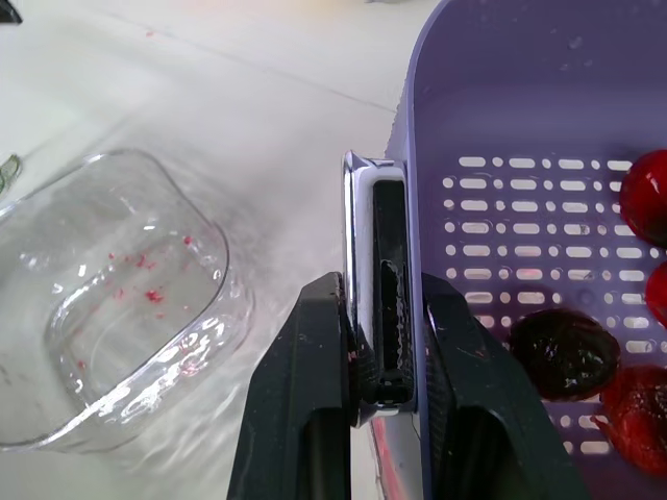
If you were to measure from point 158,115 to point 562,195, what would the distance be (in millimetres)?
370

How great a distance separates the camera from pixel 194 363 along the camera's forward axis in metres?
0.26

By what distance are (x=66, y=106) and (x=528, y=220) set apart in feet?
1.52

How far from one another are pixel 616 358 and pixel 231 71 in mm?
411

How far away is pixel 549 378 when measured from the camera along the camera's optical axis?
12.3 centimetres

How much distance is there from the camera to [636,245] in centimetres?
13.9

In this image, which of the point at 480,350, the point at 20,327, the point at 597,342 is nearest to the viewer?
the point at 480,350

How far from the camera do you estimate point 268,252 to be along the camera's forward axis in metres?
0.29

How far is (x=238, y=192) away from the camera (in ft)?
1.07

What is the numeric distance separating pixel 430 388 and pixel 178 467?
0.734 ft

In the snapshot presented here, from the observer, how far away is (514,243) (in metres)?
0.15

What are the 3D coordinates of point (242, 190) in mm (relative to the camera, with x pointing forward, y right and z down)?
(329, -75, -48)

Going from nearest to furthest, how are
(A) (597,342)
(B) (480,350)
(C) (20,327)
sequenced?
(B) (480,350) < (A) (597,342) < (C) (20,327)

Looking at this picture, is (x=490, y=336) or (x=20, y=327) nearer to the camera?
(x=490, y=336)

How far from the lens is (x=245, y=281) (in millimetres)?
284

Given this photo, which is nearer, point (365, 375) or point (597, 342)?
point (365, 375)

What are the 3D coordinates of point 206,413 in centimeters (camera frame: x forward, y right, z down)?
(24.7, -7.8, 9.9)

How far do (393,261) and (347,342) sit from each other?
0.02 metres

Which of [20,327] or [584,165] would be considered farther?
[20,327]

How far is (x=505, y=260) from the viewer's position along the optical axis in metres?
0.14

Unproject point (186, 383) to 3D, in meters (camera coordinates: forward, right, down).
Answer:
(0.256, -0.094, 0.084)

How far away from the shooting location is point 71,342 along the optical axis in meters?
0.28
